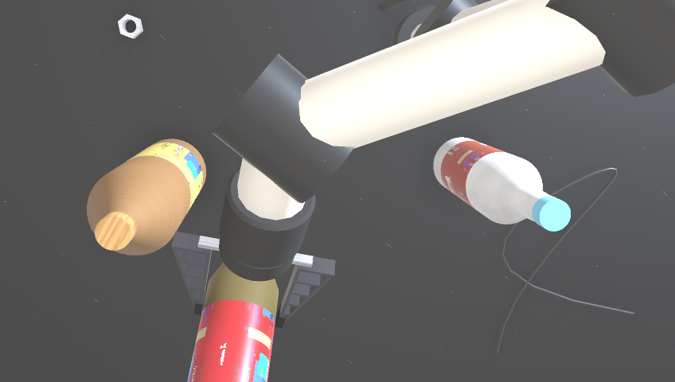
### The bottle at column 146, row 197 and the nut at column 123, row 22: which is further from the camera?
the nut

### The spot at pixel column 265, row 97 and the spot at pixel column 13, row 63: which is further from the camera?
the spot at pixel column 13, row 63

### The spot at pixel column 440, row 290 and the spot at pixel column 466, row 157: which is further from the camera?
the spot at pixel column 440, row 290

